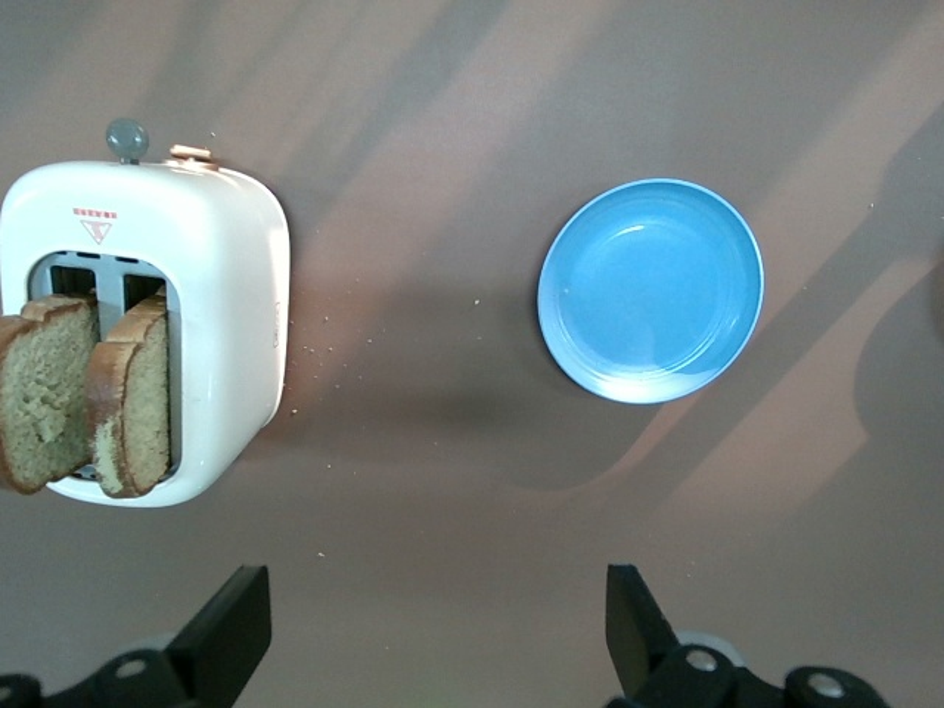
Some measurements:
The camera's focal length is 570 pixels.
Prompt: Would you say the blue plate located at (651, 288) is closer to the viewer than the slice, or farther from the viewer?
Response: Farther.

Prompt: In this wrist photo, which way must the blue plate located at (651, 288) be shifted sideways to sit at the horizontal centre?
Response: Left.

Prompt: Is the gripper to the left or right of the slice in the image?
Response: Right.

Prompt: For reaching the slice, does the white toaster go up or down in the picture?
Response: Down.

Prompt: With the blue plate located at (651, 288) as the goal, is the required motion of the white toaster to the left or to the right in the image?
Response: Right.

